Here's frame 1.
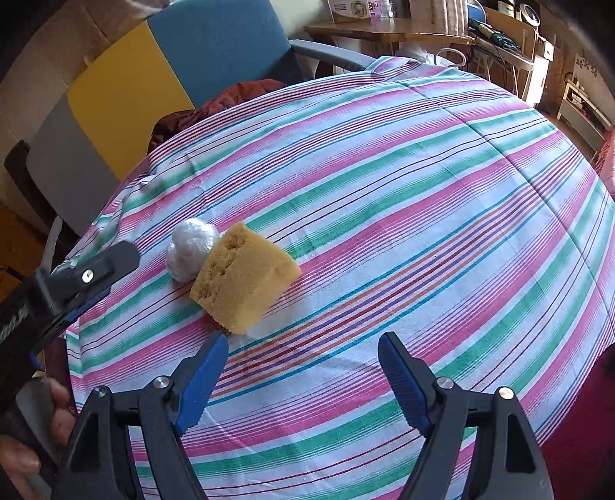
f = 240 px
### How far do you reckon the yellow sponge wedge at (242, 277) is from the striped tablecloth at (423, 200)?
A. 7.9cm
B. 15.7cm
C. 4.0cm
B

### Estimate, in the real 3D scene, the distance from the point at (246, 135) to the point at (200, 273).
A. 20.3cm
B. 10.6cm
A

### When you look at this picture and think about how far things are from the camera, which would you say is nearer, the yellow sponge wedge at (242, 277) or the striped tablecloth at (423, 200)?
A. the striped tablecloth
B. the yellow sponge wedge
B

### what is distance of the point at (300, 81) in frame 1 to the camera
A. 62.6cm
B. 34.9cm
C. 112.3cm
A

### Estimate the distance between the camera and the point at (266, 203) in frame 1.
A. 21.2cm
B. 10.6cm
A

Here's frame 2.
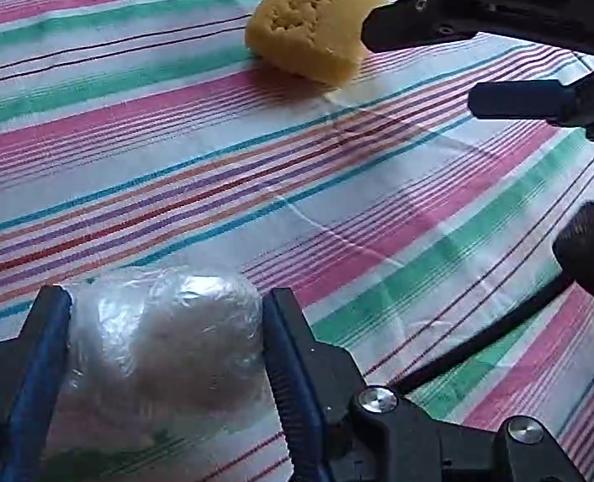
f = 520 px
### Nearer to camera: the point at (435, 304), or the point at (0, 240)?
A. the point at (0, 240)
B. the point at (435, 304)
A

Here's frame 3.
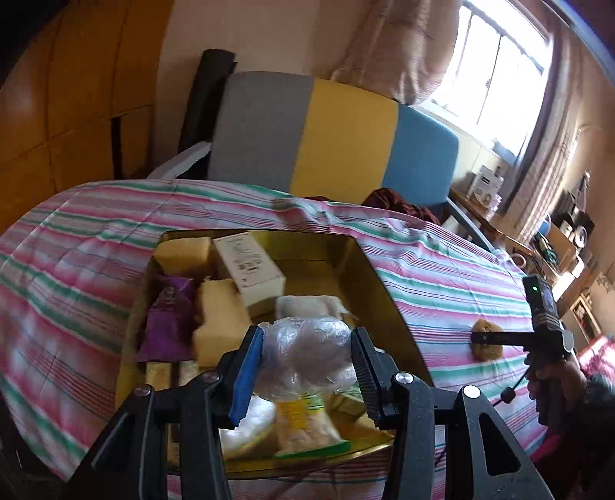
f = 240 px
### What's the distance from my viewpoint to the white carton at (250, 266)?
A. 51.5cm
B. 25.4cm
B

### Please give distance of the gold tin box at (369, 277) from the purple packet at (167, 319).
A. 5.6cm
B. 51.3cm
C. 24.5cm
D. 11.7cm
C

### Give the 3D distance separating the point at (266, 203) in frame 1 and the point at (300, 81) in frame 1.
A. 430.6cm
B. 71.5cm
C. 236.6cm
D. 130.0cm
B

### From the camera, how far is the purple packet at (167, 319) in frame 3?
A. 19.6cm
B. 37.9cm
A

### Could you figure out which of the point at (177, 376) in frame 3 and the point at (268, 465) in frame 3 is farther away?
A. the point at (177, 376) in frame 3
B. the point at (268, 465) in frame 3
A

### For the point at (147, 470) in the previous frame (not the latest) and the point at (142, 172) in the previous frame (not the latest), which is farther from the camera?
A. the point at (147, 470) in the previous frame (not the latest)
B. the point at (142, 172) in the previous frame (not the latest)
B

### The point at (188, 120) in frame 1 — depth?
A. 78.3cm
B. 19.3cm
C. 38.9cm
C

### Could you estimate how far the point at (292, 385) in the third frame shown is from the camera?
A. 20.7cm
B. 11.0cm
B

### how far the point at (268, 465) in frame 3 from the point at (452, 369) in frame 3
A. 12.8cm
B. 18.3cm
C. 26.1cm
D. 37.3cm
C

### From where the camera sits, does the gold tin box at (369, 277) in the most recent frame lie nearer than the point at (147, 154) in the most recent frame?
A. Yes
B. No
A

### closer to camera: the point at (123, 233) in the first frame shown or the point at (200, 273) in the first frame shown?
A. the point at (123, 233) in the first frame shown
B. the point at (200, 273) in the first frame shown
B

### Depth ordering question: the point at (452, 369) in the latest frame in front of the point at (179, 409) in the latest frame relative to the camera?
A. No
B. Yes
A

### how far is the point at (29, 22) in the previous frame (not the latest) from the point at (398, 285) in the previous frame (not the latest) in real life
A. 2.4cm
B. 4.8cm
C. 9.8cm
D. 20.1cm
D

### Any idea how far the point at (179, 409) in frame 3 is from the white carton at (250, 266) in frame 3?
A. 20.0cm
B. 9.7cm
A

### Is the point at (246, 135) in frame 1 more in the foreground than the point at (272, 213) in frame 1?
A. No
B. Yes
A

